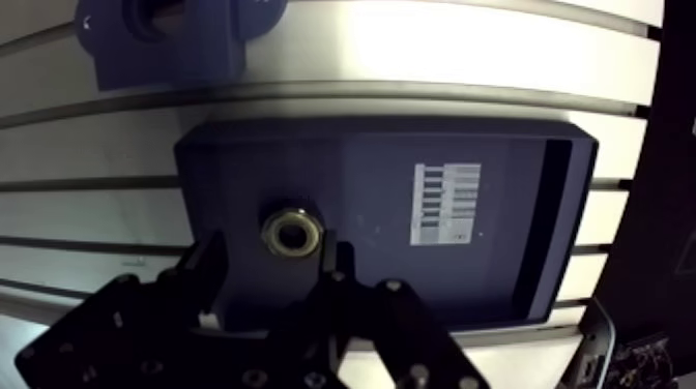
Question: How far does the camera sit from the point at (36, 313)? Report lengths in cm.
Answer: 27.5

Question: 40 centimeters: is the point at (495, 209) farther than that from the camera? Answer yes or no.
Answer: no

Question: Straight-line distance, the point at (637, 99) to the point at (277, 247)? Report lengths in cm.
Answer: 23.0

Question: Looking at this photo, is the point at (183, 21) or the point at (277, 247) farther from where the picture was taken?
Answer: point at (277, 247)

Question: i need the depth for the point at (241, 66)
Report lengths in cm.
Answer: 17.5

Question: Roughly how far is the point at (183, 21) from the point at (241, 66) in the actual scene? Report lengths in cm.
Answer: 3.6

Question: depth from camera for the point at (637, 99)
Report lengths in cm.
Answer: 18.2

